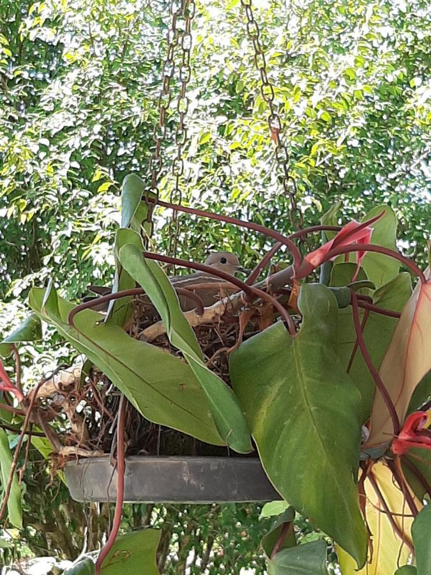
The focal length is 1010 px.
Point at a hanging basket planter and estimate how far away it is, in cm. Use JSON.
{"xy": [172, 480], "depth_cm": 120.4}
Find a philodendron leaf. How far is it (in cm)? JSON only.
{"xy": [306, 418], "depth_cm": 108.0}
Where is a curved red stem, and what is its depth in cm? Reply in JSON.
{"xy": [228, 278], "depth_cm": 115.8}
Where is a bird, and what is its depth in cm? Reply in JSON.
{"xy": [193, 282], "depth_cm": 136.3}
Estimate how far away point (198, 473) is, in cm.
120.3
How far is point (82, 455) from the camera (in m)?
1.329
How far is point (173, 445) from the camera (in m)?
1.336
